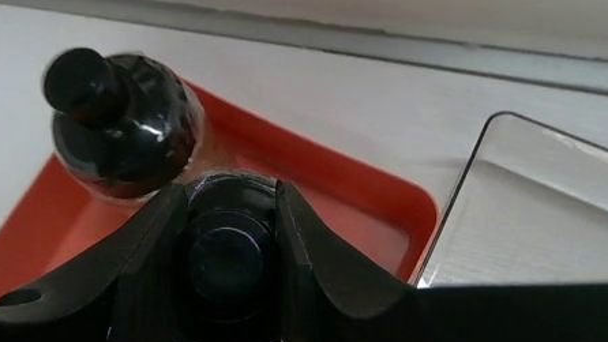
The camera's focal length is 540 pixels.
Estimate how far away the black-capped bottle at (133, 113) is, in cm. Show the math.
Physical span: about 5.9 cm
Opposite edges: (56, 147), (189, 89)
Apparent span = sqrt((189 - 56)^2 + (147 - 89)^2) = 145 px
Distance = focal length * physical span / apparent span = 540 * 5.9 / 145 = 22.0 cm
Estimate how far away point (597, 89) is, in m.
0.300
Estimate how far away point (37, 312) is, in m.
0.063
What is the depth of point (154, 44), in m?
0.364
